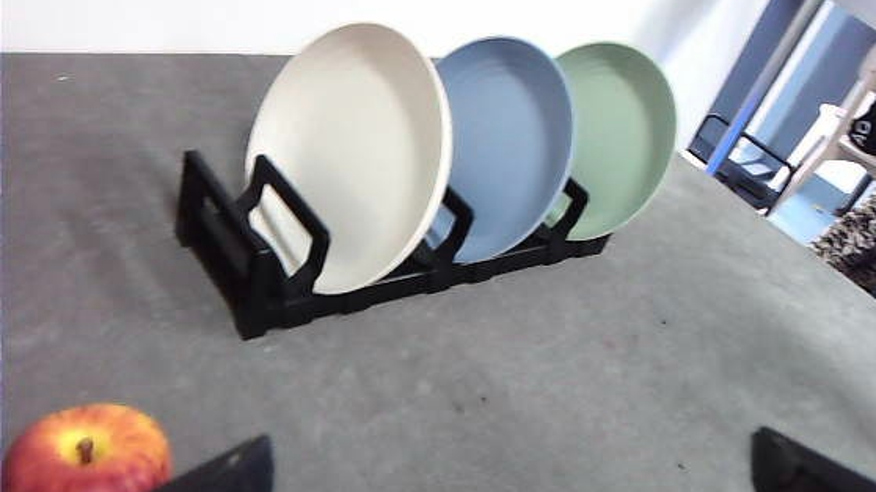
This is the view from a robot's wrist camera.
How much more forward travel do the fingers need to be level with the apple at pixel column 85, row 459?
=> 17.3 cm
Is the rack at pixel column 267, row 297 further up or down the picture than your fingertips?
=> up
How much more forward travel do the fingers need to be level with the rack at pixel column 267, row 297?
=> 36.0 cm
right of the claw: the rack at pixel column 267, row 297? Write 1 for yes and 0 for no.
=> 0
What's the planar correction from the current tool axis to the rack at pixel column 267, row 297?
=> 17.4 cm left and 9.6 cm down
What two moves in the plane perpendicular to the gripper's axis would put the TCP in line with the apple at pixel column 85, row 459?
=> 19.9 cm left and 11.0 cm down
